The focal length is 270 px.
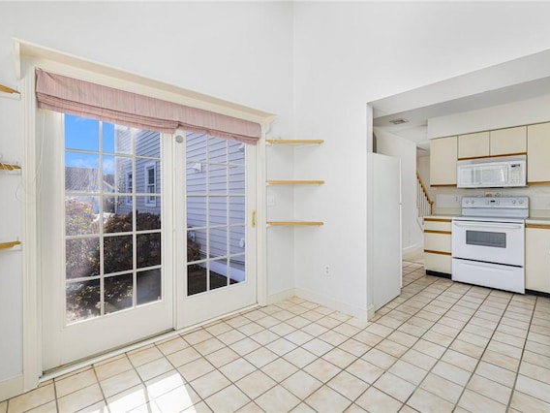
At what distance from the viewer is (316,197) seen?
3258 millimetres

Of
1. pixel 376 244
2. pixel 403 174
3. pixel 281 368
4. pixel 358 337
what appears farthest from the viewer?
pixel 403 174

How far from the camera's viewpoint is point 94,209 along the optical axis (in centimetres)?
224

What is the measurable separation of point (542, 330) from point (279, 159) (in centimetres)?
313

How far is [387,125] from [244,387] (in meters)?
4.37

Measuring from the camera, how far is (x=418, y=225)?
6268 millimetres

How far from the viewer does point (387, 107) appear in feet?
9.51

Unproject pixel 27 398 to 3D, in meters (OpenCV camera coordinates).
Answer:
(-1.55, 1.21, 1.81)

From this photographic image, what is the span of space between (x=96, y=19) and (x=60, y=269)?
1.87 m

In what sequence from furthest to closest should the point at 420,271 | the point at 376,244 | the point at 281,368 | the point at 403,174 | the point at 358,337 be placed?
the point at 403,174 > the point at 420,271 > the point at 376,244 > the point at 358,337 > the point at 281,368

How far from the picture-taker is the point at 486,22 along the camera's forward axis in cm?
203

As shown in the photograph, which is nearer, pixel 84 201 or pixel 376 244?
pixel 84 201

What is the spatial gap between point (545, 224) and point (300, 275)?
10.1ft

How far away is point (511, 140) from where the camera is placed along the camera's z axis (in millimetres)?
3702

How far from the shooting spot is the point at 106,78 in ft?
7.09

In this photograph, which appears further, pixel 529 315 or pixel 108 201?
pixel 529 315

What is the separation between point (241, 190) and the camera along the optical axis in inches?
122

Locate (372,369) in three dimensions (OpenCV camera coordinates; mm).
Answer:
(715, 1193, 1974)

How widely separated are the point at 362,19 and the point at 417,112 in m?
1.79

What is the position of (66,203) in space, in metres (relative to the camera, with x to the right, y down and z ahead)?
(-1.53, -0.03, 2.11)

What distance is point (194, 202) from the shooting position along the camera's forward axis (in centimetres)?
274

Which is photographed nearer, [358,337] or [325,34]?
[358,337]

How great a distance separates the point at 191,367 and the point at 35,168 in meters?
1.76
